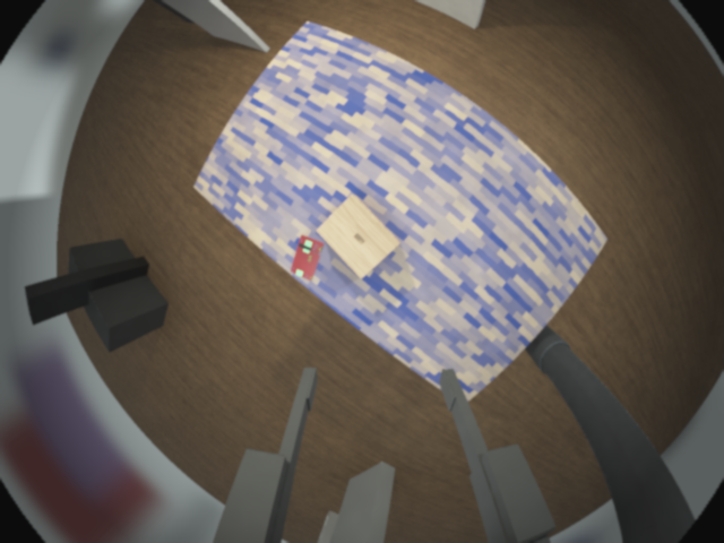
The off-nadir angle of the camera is 16°.
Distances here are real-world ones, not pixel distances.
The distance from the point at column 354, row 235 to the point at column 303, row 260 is 14 centimetres.
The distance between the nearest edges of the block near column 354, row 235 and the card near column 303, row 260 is 2 centimetres.
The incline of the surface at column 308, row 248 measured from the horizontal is 0°.
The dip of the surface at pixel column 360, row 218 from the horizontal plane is 0°.
